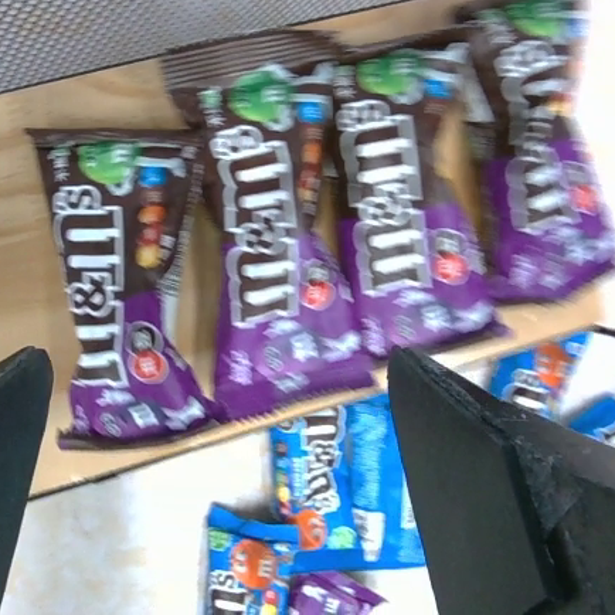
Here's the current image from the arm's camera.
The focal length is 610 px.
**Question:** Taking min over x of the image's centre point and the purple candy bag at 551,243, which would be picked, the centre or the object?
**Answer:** The centre

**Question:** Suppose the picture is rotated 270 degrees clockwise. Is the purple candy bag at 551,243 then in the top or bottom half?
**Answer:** Top

